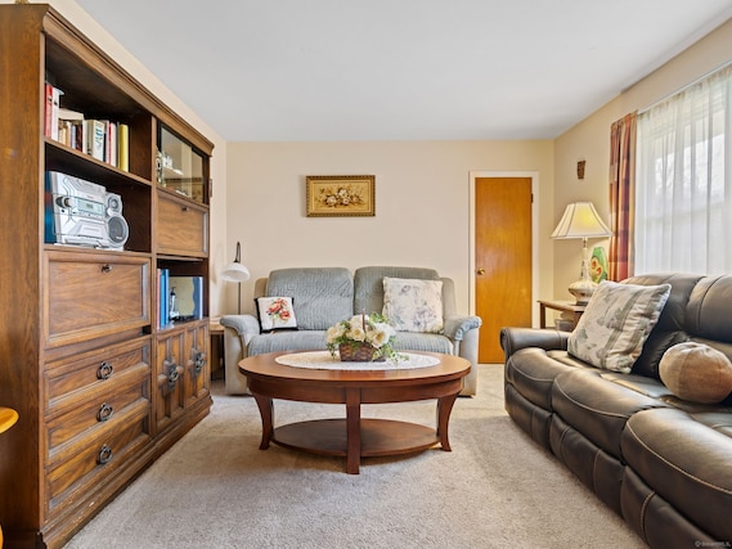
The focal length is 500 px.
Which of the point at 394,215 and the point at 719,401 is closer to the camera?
the point at 719,401

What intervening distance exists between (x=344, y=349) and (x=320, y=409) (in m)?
0.95

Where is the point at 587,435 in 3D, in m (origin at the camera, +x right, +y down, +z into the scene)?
(0.90, 0.65, 2.04)

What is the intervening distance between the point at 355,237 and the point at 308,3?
2751 millimetres

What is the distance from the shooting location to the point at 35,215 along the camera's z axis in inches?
60.7

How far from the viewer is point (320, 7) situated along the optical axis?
2508 millimetres

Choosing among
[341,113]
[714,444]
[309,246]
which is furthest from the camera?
[309,246]

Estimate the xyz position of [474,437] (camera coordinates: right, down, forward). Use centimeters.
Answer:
(61, 93, 284)

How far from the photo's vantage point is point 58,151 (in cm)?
177

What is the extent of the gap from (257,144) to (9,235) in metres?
3.70

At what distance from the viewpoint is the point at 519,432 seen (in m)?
2.93

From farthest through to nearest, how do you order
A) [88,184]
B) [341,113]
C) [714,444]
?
1. [341,113]
2. [88,184]
3. [714,444]

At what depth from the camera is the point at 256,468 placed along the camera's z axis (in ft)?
7.76

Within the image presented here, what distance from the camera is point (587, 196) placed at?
437 centimetres

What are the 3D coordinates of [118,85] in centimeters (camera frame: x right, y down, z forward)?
(-105, -81, 208)

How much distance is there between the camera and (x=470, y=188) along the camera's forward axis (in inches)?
199

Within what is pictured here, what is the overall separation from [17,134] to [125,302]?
842mm

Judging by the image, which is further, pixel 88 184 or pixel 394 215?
pixel 394 215

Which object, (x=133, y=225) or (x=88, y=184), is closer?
(x=88, y=184)

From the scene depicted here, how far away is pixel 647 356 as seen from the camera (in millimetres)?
2480

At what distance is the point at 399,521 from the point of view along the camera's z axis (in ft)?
6.11

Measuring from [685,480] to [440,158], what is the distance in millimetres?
4076

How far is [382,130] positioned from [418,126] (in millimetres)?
346
